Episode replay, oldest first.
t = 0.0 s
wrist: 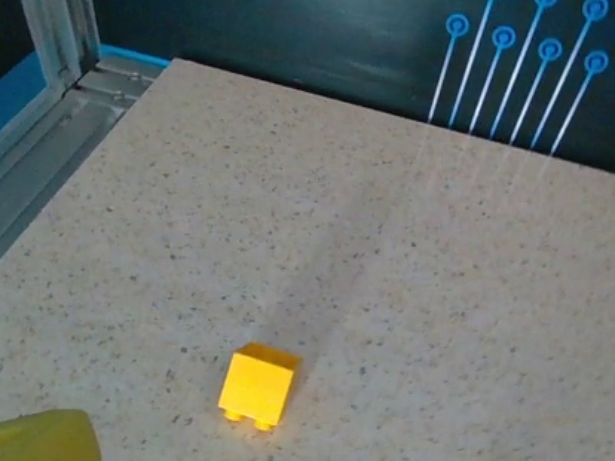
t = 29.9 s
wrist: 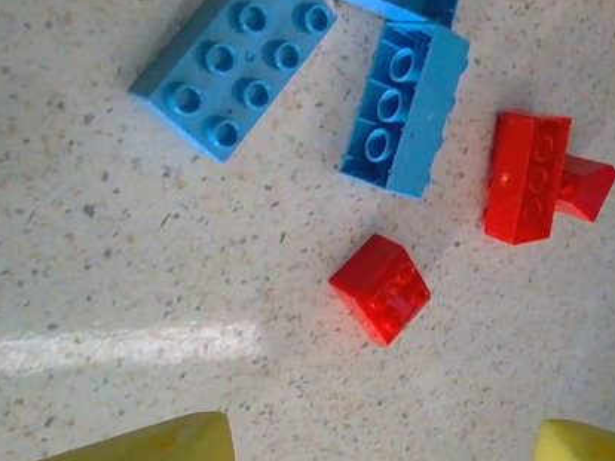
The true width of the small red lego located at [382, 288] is 0.041 m.
